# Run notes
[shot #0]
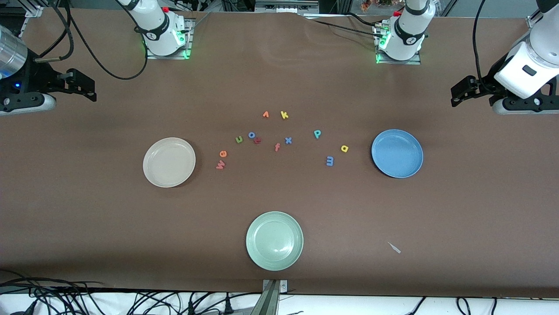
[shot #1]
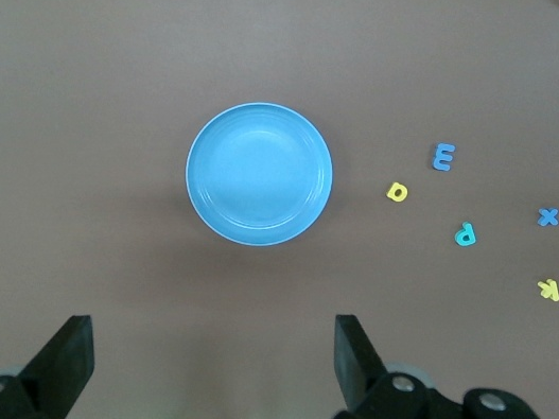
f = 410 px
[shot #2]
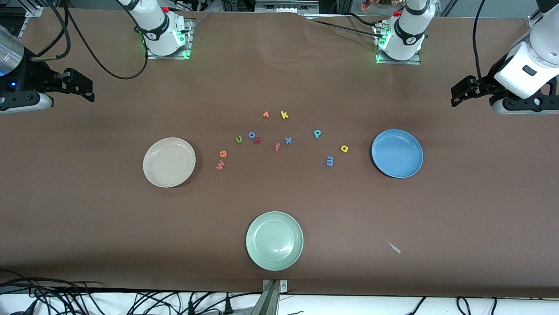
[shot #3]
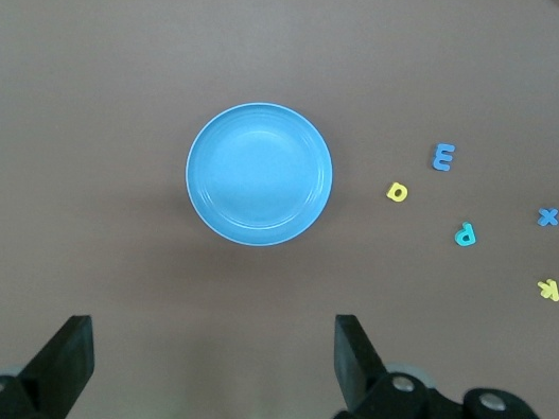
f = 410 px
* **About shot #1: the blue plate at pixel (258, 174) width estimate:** 19.7 centimeters.
